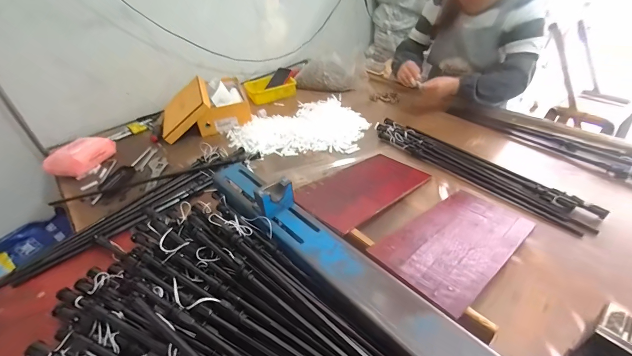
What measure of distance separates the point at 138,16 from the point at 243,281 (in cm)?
131.2

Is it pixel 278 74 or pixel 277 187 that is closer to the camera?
pixel 277 187

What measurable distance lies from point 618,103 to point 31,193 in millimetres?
2951

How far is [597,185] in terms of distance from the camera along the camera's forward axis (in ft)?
2.402

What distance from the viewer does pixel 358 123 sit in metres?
1.042

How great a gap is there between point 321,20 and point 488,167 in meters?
1.645

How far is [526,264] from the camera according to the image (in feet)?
1.908

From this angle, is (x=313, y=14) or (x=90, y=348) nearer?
(x=90, y=348)

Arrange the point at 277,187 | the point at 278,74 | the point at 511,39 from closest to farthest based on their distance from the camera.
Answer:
the point at 277,187 < the point at 511,39 < the point at 278,74

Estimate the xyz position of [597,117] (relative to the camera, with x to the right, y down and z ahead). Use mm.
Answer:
(1574, -337, 1648)

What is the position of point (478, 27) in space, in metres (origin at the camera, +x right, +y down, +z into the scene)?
(0.581, -0.538, 1.054)

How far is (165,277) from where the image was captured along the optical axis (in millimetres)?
499

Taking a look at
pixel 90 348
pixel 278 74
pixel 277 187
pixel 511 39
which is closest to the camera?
pixel 90 348

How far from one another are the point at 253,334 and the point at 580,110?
2.153m

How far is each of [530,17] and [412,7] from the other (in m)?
0.994

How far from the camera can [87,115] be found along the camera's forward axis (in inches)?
53.60

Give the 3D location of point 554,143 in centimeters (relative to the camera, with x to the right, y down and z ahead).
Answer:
(70.2, -10.0, 86.6)

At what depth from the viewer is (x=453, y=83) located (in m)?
0.970

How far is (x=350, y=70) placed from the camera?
4.313 feet

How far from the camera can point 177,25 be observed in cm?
139.5

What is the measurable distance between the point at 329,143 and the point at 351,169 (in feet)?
0.726

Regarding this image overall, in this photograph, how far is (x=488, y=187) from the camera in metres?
0.749
